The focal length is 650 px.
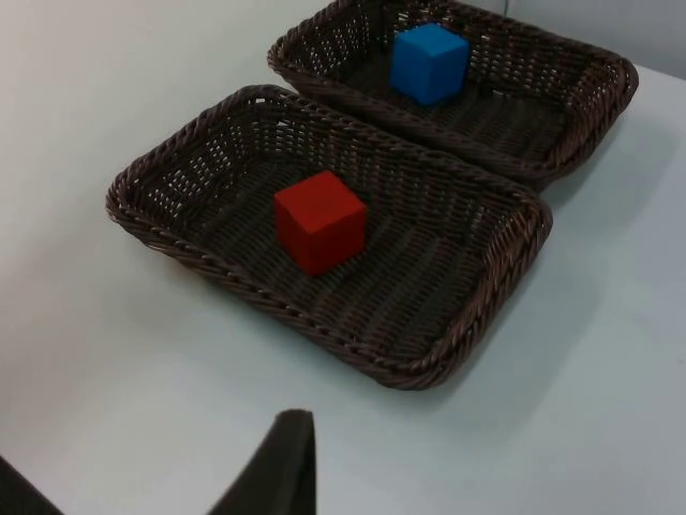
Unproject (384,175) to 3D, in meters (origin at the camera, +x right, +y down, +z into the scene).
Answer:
(0.034, -0.081, 0.523)

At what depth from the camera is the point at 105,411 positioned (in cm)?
42.9

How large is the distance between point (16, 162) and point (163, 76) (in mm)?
177

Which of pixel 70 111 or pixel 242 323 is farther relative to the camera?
pixel 70 111

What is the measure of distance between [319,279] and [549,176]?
0.604ft

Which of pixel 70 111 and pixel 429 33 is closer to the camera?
pixel 429 33

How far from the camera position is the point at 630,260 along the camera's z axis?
1.678 ft

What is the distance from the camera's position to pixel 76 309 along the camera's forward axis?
48.6 centimetres

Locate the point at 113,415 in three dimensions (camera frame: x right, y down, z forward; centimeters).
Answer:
(-14.8, 9.1, 42.7)

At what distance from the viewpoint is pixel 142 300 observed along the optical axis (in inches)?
19.31

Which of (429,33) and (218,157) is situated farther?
(429,33)

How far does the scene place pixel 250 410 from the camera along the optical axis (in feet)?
1.40

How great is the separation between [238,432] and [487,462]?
156 mm

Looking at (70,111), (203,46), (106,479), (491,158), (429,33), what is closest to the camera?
(106,479)

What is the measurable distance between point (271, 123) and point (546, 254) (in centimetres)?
25.4

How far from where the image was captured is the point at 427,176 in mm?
501

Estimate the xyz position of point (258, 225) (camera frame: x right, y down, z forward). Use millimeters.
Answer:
(-66, -40, 523)

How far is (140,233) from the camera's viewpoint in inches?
18.01

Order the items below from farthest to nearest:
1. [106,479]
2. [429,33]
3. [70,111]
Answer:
[70,111], [429,33], [106,479]

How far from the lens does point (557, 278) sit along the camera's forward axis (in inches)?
19.69

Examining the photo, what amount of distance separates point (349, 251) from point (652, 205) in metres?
0.26

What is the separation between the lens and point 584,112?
58.0 centimetres

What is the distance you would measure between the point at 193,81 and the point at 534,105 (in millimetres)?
344
